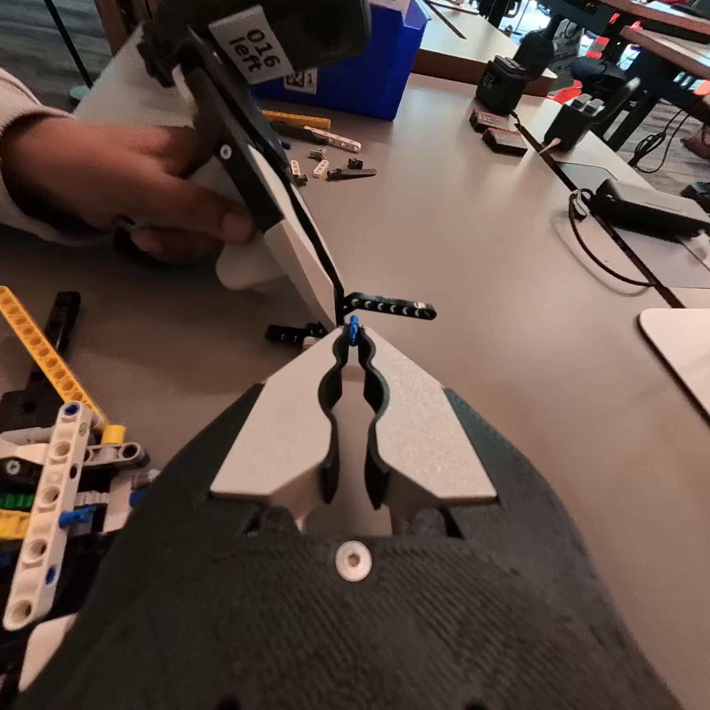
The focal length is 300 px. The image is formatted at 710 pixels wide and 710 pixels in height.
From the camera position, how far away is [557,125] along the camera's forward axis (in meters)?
0.46

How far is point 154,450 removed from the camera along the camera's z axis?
15.2 cm

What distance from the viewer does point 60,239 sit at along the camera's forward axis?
7.31 inches

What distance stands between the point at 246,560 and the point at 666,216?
1.826 feet

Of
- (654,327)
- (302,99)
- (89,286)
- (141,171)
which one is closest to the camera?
(141,171)

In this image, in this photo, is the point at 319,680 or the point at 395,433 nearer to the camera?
the point at 319,680

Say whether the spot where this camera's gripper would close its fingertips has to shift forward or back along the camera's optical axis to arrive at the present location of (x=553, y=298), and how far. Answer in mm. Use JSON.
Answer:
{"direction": "forward", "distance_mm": 122}

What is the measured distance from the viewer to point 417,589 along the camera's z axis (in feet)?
0.15

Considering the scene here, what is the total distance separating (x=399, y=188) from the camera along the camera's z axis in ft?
1.08

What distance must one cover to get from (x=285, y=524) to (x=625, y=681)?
0.05 meters

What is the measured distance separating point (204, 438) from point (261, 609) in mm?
44

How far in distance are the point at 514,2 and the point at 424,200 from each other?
484.2cm

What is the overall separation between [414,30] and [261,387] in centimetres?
45.4

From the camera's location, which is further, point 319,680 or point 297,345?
point 297,345

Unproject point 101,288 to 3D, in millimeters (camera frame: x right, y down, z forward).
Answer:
(-166, -43, 196)

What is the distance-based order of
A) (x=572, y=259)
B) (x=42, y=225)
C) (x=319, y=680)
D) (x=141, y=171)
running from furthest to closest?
(x=572, y=259) → (x=42, y=225) → (x=141, y=171) → (x=319, y=680)

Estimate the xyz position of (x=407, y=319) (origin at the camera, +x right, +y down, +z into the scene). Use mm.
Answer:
(40, -28, 230)

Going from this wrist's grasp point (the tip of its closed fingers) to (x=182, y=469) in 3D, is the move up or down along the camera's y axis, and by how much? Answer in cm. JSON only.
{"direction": "down", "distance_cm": 4.1}

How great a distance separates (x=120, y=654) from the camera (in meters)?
0.04

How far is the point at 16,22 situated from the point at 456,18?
302.6 centimetres

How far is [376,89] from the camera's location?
1.257 feet

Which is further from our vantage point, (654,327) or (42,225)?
(654,327)

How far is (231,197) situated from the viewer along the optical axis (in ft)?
0.53

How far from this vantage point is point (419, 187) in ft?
1.10

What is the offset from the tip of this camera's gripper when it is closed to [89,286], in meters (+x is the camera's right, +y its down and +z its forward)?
(-0.174, -0.030, 0.042)

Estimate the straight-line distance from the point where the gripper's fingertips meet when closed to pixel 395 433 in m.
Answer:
0.08

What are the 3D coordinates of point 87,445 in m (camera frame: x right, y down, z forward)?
(-0.117, 0.040, 0.130)
